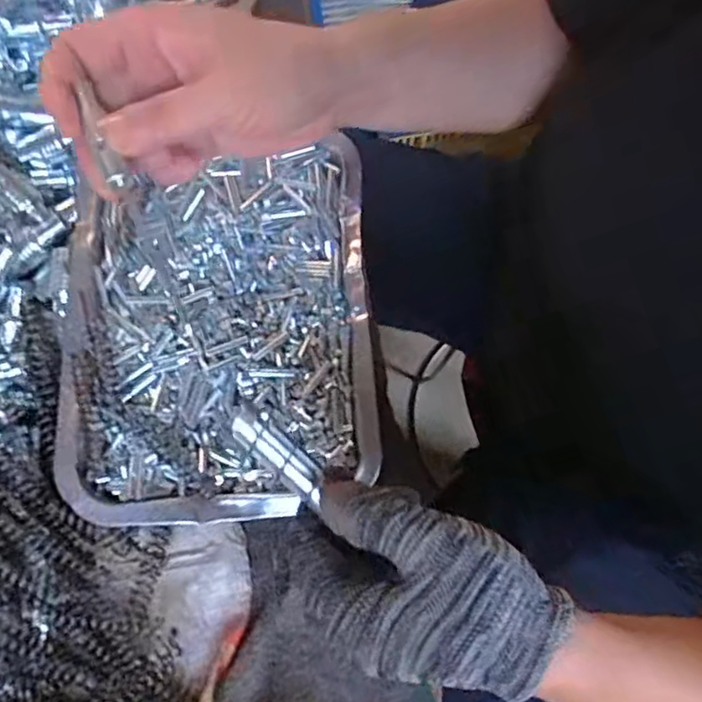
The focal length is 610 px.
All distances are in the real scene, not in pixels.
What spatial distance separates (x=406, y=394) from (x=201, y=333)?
0.650 m

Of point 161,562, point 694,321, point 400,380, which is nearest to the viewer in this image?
point 161,562

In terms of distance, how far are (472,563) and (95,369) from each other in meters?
0.246

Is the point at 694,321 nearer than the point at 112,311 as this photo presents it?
No

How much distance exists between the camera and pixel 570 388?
642 mm

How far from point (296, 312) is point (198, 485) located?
120 millimetres

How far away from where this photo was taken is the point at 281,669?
347mm

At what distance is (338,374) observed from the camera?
373mm

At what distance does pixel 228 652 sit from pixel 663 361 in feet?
1.646

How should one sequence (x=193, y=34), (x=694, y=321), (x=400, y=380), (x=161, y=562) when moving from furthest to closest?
(x=400, y=380) > (x=694, y=321) > (x=161, y=562) > (x=193, y=34)

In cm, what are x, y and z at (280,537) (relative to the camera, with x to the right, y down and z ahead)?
(-4.3, 11.3, 36.6)

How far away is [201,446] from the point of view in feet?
1.178

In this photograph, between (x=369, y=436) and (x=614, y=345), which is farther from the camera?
(x=614, y=345)

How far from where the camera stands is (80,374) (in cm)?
35.8

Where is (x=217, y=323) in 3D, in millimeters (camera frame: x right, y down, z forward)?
(-85, -17, 384)

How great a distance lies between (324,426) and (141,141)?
0.616 feet

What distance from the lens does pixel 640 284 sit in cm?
62.4

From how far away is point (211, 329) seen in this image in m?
0.381

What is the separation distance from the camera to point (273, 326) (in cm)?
38.9

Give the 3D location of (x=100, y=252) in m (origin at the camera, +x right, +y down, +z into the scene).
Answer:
(-0.160, -0.063, 0.386)

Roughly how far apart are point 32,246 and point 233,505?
206mm

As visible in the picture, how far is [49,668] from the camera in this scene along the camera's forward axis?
32.8 centimetres
